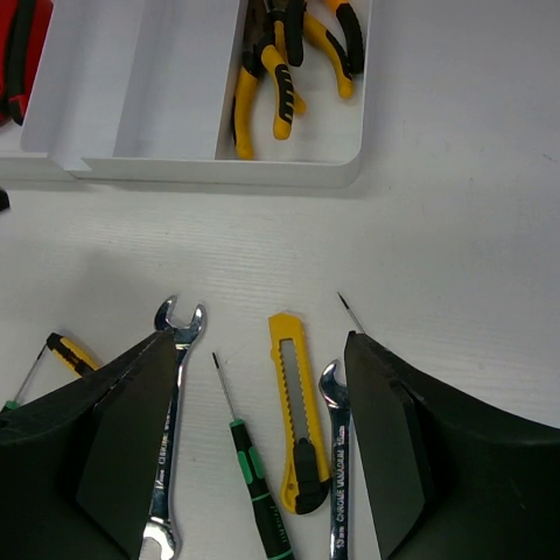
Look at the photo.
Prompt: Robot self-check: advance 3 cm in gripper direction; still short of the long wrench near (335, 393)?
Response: Yes.

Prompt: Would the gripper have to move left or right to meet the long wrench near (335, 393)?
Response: Going by the photo, right.

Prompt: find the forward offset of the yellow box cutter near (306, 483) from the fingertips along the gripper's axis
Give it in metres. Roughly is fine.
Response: 0.01 m in the pointing direction.

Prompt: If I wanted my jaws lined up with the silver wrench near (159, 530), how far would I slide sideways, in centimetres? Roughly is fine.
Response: Approximately 6 cm left.

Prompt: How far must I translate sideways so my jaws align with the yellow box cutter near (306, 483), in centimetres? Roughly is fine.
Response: It's 3 cm right.

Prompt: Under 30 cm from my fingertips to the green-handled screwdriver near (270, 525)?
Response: Yes.

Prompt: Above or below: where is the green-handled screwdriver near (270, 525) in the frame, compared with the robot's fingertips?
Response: In the frame, the green-handled screwdriver near (270, 525) is below the robot's fingertips.

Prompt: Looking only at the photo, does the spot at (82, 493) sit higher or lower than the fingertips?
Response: The spot at (82, 493) is lower in the photo.

